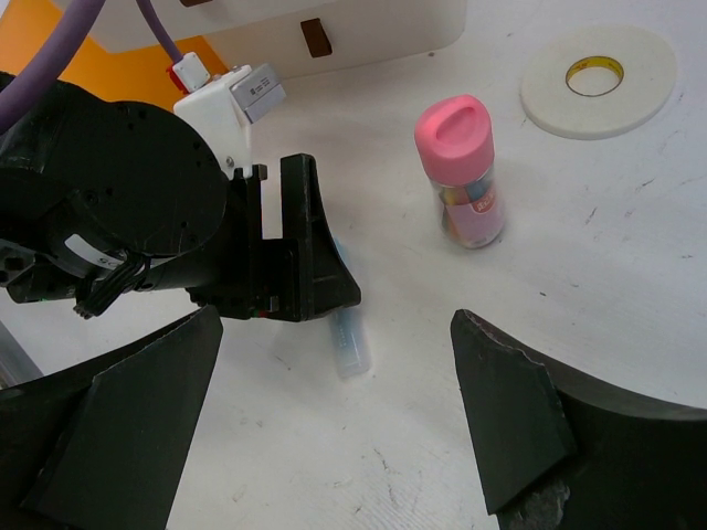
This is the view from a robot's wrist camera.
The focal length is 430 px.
If you stood beside the camera facing the same way as the lens, which side is the pink-capped bottle at (x=464, y=171) on, right or left?
Answer:
right
Does dragging the pink-capped bottle at (x=464, y=171) leftward take it away from the middle of the image?
Answer:
no
